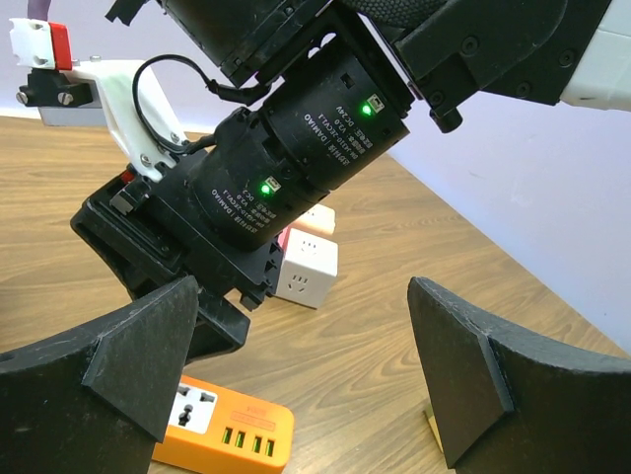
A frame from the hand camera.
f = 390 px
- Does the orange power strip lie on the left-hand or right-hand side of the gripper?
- left
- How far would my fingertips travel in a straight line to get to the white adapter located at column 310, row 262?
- 0.261 meters
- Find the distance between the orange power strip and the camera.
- 0.267 meters
